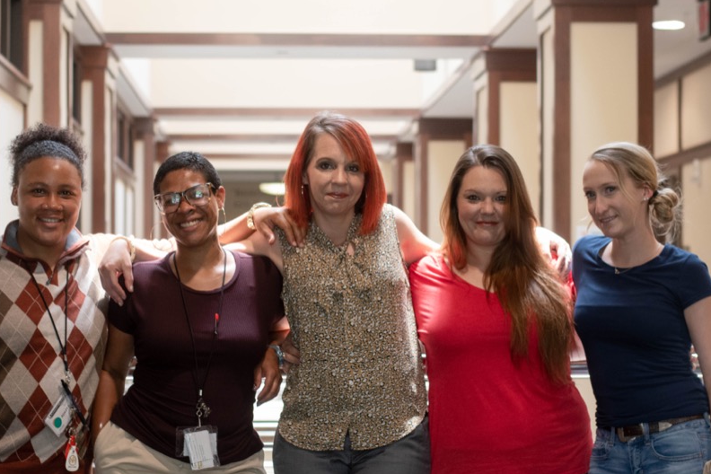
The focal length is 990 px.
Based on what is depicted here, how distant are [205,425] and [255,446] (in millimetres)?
160

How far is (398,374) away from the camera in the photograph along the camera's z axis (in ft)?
7.57

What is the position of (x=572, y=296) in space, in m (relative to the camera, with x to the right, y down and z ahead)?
(0.54, 0.15, 2.50)

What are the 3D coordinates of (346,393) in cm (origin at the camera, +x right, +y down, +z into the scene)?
(-2, 36, 228)

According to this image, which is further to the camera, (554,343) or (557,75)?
(557,75)

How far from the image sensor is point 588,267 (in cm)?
243

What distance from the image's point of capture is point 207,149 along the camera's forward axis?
1897 cm

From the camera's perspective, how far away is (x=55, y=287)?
2264 millimetres

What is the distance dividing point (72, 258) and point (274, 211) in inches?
19.5

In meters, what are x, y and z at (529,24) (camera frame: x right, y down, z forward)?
(1.58, -1.93, 9.18)

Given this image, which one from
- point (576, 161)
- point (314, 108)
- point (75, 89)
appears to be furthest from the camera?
point (314, 108)

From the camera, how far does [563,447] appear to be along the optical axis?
91.8 inches

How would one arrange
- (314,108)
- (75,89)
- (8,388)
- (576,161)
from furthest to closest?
(314,108)
(75,89)
(576,161)
(8,388)

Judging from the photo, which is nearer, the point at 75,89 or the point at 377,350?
the point at 377,350

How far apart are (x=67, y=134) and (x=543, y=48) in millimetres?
6145

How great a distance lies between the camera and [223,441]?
2241 millimetres

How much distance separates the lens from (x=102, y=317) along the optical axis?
7.67 ft

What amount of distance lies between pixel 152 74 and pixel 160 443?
40.3 ft

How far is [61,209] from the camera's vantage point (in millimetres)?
2249

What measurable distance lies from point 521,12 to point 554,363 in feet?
22.4

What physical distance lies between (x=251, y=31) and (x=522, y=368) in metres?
8.35

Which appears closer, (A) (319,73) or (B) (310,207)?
(B) (310,207)

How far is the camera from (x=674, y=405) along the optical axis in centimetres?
226
